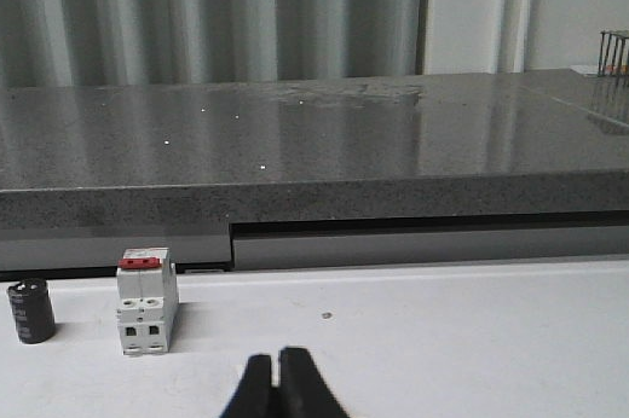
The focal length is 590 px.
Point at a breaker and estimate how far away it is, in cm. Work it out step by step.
Pixel: (148, 288)
Edges: (146, 249), (148, 353)
Size in the image = √((148 - 146)² + (353 - 249)²) = 104 px
Real size ≈ 8.1 cm
Depth = focal length · real size / size in the image = 590 · 8.1 / 104 = 46.0 cm
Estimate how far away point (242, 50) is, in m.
1.119
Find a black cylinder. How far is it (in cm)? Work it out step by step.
Pixel: (29, 297)
Edges: (25, 281), (38, 342)
Size in the image = √((38 - 25)² + (342 - 281)²) = 62 px
Real size ≈ 5.1 cm
Depth = focal length · real size / size in the image = 590 · 5.1 / 62 = 48.5 cm
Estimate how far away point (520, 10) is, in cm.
105.5
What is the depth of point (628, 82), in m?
0.959
